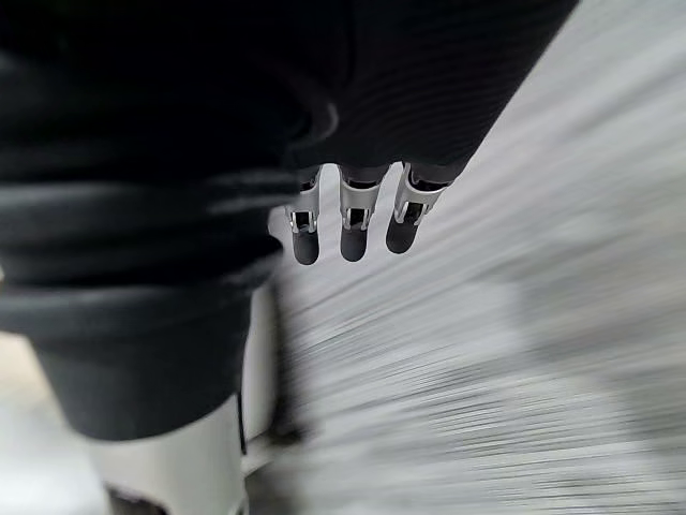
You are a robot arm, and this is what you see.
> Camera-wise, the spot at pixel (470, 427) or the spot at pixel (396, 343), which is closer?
spot at pixel (470, 427)
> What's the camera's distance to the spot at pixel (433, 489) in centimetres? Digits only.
55.3
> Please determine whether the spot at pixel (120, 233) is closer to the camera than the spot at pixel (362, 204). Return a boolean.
true
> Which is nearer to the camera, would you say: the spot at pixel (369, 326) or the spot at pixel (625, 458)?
spot at pixel (625, 458)
